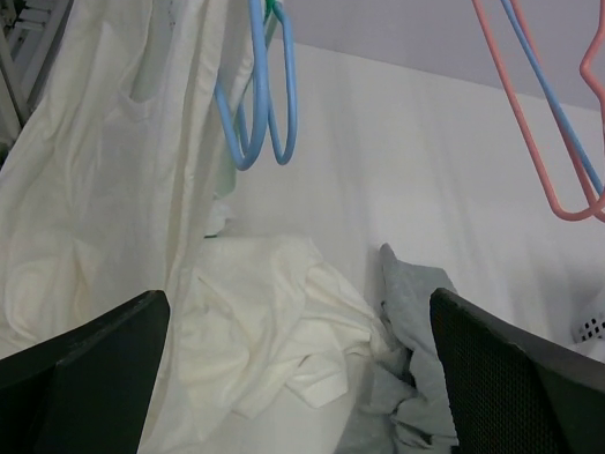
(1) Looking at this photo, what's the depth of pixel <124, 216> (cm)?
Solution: ~30.7 centimetres
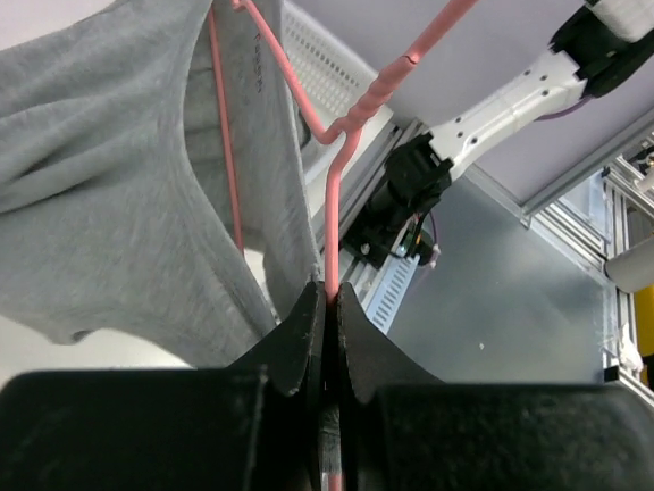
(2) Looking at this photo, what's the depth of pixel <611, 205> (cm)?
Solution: ~113.3 centimetres
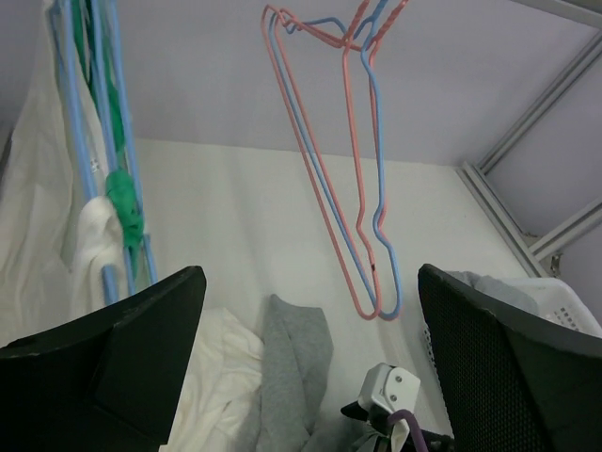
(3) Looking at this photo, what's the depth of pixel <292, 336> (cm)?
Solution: ~54.2 centimetres
